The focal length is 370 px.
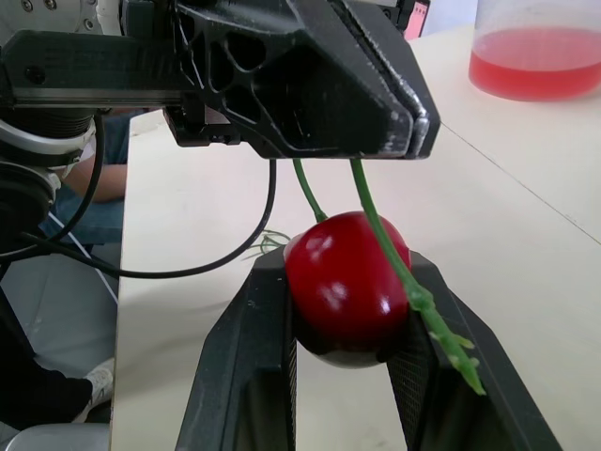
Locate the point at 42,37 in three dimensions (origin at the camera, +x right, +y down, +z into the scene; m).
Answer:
(-0.061, -0.045, 0.087)

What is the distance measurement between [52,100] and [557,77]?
20.58 inches

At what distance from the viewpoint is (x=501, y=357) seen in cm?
6.1

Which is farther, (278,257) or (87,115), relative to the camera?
(87,115)

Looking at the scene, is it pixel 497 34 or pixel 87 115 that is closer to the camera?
pixel 87 115

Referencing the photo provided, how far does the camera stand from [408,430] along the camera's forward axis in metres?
0.069

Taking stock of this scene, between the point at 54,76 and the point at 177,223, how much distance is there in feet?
1.023

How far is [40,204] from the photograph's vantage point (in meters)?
0.227

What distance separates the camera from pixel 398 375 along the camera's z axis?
2.90 inches

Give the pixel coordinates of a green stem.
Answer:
[374,218]

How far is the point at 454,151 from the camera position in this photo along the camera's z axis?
40.4cm

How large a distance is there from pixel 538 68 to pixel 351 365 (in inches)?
19.75

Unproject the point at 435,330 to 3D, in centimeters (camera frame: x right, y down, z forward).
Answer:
(2.2, 1.7, 6.0)

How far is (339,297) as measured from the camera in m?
0.064

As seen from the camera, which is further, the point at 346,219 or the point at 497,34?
the point at 497,34

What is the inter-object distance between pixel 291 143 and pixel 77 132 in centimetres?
20.5

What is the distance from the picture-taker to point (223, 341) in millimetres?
61

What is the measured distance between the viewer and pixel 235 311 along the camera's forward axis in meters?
0.065
